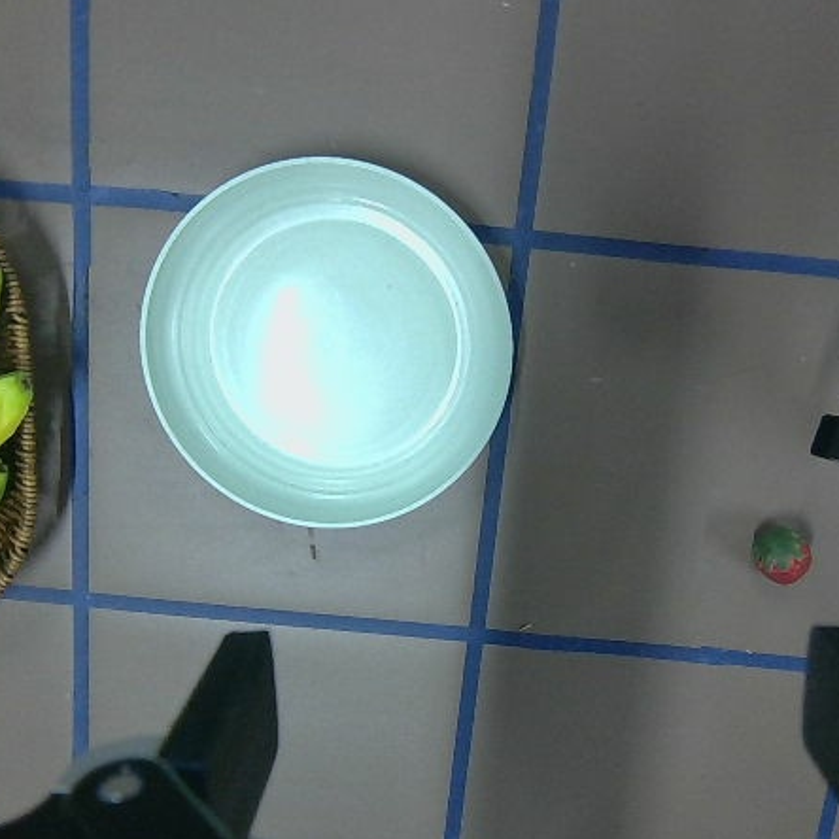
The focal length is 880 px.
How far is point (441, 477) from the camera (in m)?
0.485
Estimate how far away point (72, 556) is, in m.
0.516
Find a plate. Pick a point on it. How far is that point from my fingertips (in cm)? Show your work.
Where the fingertips would meet: at (537, 649), depth ≈ 15.9 cm
Plate: at (327, 344), depth ≈ 48.0 cm
Forward = object depth - fingertip depth = 48.0 - 15.9 = 32.1 cm
Right of the fingertips ≈ -9.1 cm
Down from the fingertips ≈ -8.8 cm
Total distance = sqrt(forward^2 + right^2 + down^2) = sqrt(32.1^2 + (-9.1)^2 + (-8.8)^2) = 34.5 cm
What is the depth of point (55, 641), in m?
0.530
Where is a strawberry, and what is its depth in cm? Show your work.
Location: (781, 547)
Opposite edges: (753, 554), (811, 554)
Apparent size = 811 - 753 = 58 px
Physical size ≈ 3.1 cm
Depth = focal length * physical size / apparent size = 880 * 3.1 / 58 = 47.0 cm
